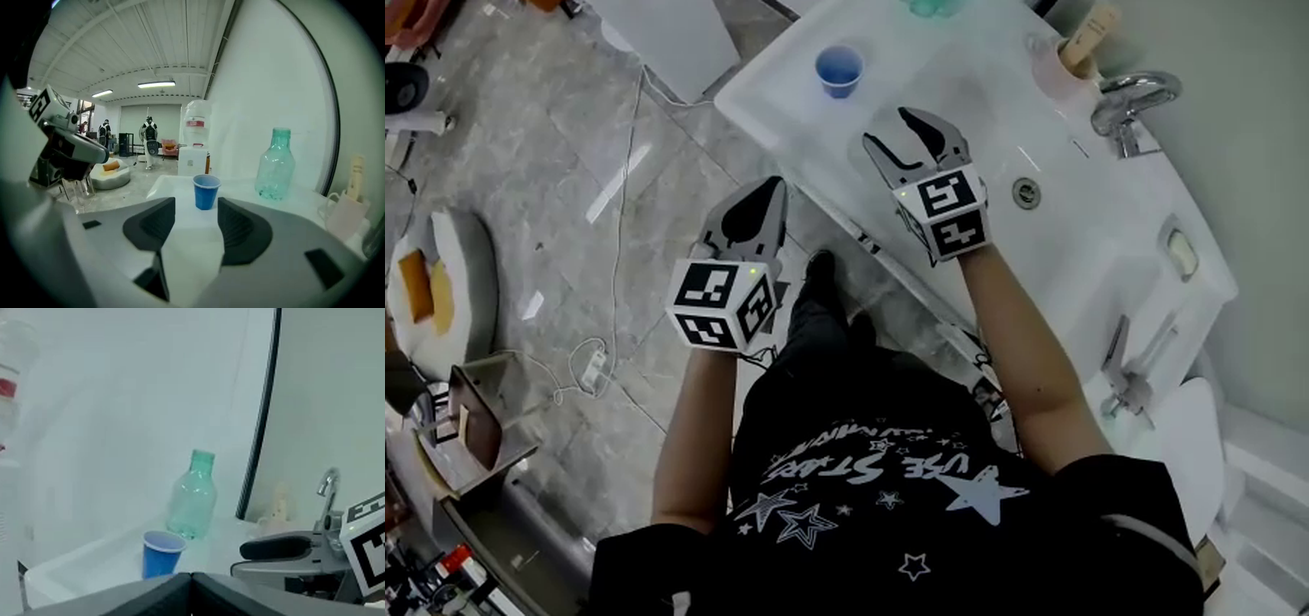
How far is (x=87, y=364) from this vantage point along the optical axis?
860 millimetres

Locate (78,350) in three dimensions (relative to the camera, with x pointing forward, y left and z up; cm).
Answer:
(89.1, 58.9, 59.6)

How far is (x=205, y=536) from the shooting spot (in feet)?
1.746

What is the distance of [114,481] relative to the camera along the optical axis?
0.766 m

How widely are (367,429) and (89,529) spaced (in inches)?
49.17

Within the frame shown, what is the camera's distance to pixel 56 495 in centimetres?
86.8

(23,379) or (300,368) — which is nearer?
(23,379)

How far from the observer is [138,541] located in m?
0.404

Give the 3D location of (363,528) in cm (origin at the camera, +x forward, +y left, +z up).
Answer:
(13.1, -14.5, -5.4)

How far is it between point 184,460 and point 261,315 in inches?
24.50

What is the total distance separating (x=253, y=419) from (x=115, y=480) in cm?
56.6

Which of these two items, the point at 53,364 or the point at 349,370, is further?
the point at 53,364

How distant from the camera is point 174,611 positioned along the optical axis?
3.11 inches

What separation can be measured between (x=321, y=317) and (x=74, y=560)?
1.209m

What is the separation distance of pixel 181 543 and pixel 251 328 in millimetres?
749

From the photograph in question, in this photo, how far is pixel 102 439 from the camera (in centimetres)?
79.5

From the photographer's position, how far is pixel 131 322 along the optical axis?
2.631 ft

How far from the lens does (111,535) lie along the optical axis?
372 mm

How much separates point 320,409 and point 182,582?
834 mm

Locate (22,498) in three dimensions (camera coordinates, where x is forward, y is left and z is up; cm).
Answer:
(96.6, 103.2, -20.7)

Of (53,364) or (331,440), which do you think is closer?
(331,440)

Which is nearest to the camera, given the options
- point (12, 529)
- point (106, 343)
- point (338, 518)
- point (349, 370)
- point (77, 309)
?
point (338, 518)

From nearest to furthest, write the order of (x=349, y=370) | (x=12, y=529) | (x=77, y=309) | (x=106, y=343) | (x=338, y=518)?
(x=338, y=518), (x=12, y=529), (x=349, y=370), (x=106, y=343), (x=77, y=309)
